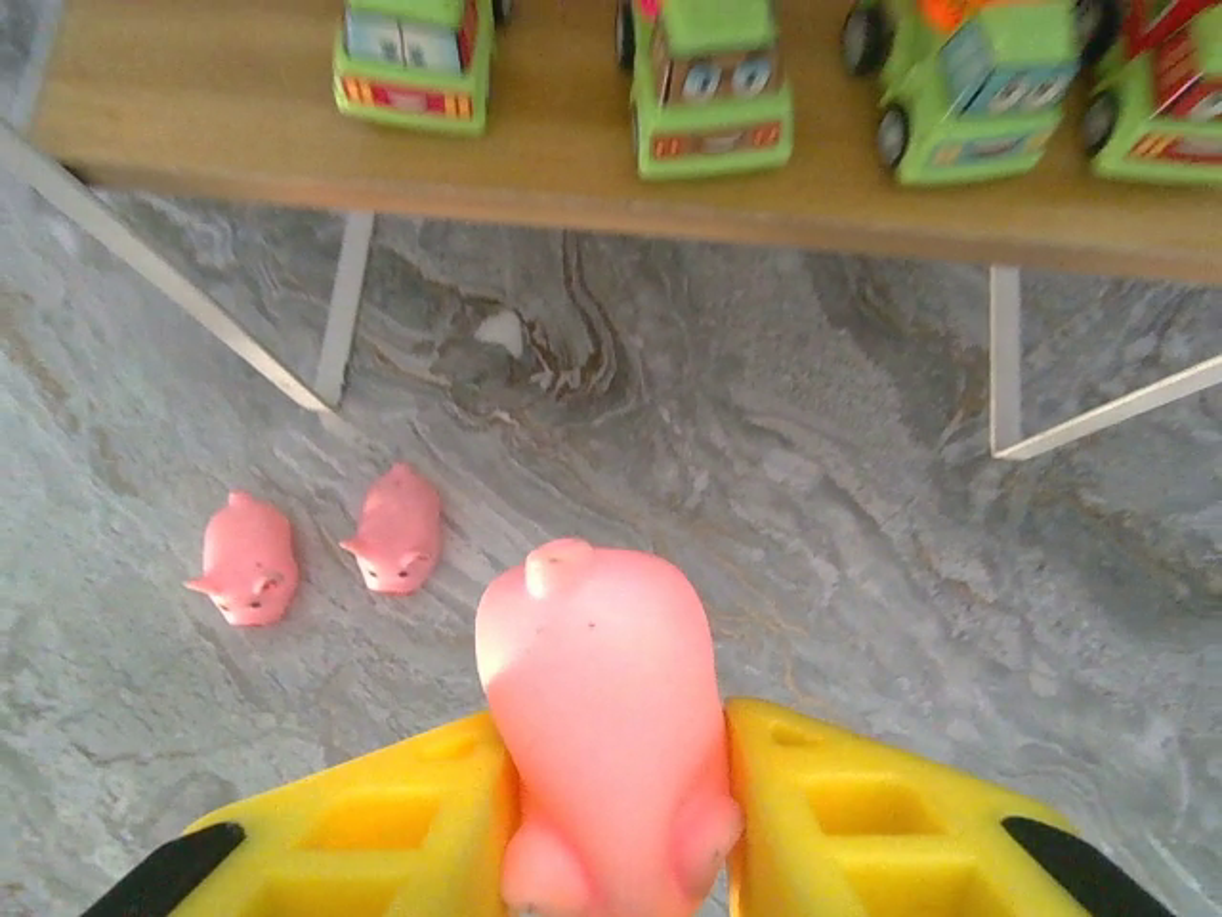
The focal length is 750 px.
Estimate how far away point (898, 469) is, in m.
0.305
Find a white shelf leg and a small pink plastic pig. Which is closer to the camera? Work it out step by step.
White shelf leg: at (358, 230), depth ~ 32.5 cm
Small pink plastic pig: at (249, 581), depth ~ 26.9 cm
Comparison: 26.9 < 32.5
Closer to the camera: small pink plastic pig
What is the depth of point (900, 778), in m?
0.070
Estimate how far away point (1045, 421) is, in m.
0.309
